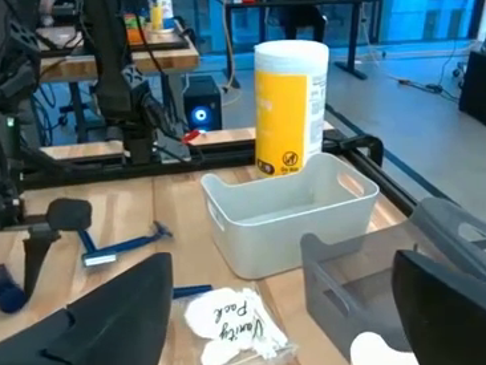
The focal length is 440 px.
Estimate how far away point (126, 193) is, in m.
0.695
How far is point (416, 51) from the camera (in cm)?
524.7
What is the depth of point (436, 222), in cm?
49.6
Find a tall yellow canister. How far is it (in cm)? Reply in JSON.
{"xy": [290, 60], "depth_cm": 59.3}
